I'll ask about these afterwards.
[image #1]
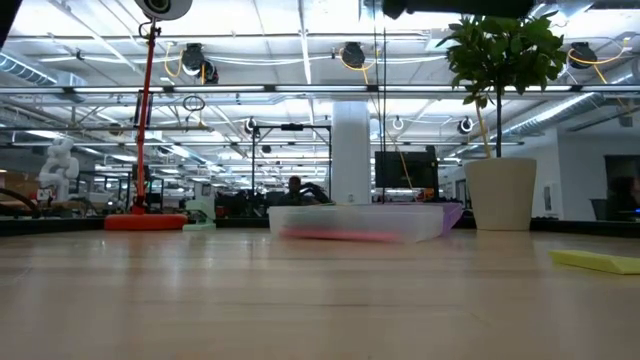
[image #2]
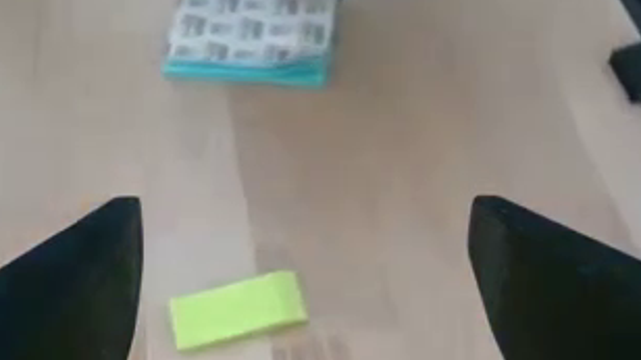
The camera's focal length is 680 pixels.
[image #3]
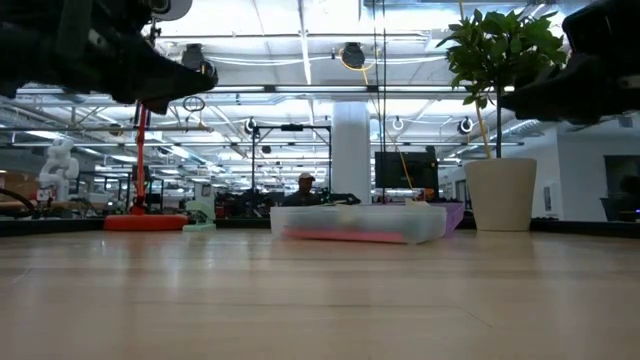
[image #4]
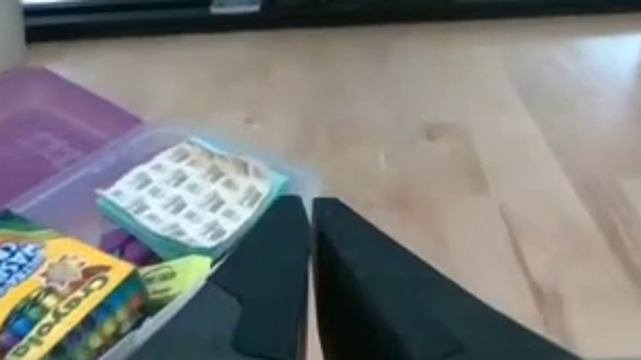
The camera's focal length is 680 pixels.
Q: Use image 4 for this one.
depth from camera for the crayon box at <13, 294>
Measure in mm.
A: 287 mm
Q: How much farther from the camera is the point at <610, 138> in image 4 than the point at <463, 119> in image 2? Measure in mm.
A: 171 mm
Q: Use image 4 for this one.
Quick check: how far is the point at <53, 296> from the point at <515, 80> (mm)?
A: 394 mm
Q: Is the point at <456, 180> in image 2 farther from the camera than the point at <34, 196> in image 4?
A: No
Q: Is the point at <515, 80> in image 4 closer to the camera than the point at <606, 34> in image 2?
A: No
